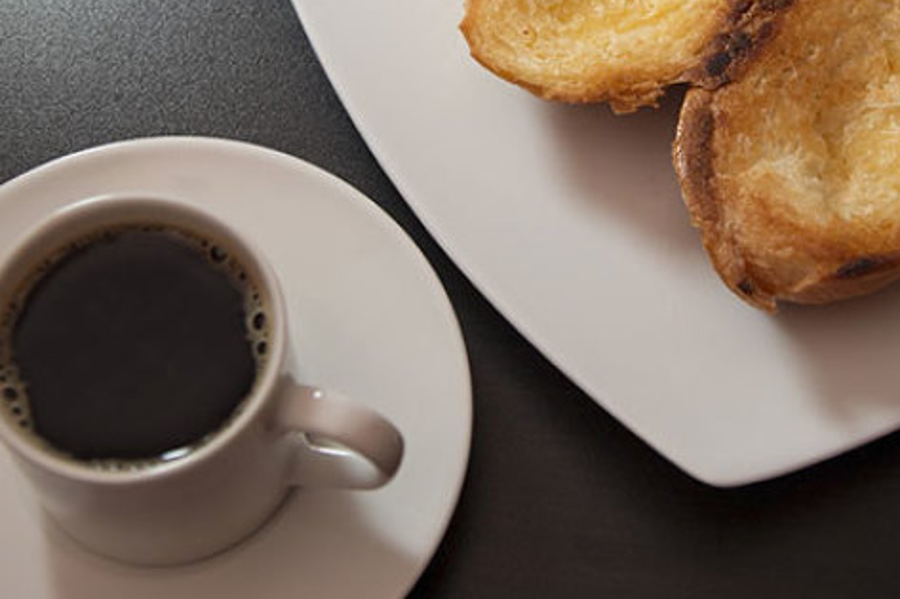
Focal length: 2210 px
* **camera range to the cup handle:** 42.1 cm.
